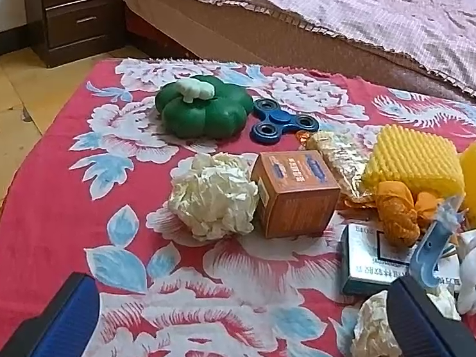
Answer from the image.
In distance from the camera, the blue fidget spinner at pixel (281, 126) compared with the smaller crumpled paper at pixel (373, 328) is farther.
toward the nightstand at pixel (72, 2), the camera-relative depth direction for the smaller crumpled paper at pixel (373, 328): farther
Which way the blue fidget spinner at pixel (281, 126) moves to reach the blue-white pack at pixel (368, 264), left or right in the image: right.
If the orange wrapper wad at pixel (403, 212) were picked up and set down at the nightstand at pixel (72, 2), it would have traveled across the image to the left.
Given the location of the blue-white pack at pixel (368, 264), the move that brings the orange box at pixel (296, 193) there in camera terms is 4.8 centimeters right, 4.7 centimeters down and 1.0 centimeters back.
